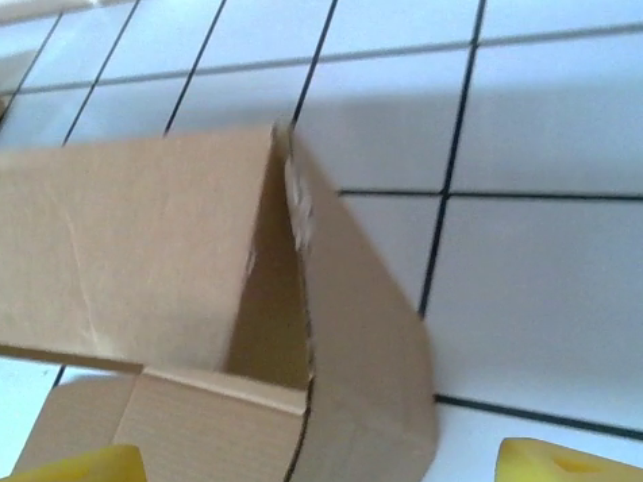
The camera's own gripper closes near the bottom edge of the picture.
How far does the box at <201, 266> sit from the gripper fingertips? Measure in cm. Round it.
The separation between the fingertips and the box at <201, 266> measures 5 cm.

